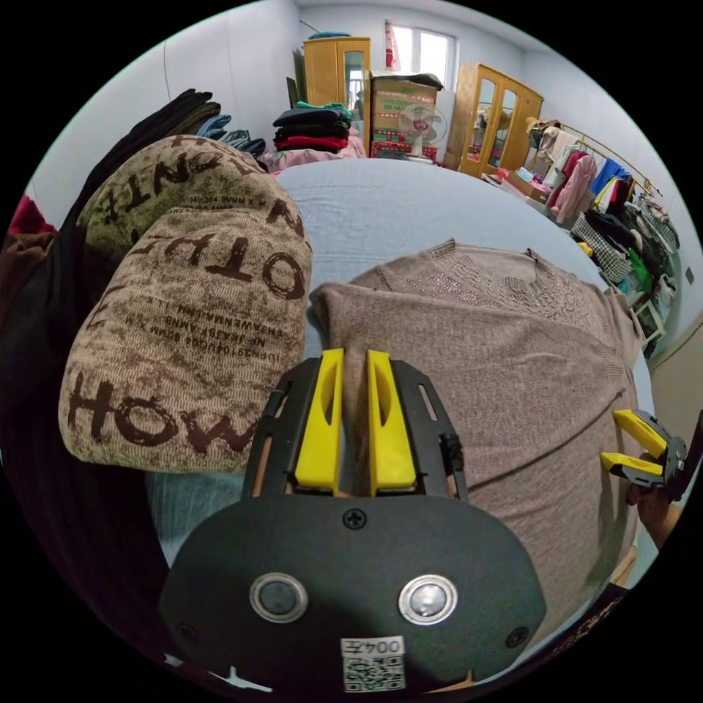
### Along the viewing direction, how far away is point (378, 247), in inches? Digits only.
10.3

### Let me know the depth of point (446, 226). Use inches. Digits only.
11.5

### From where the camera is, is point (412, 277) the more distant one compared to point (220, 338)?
Yes

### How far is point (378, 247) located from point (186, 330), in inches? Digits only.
9.8

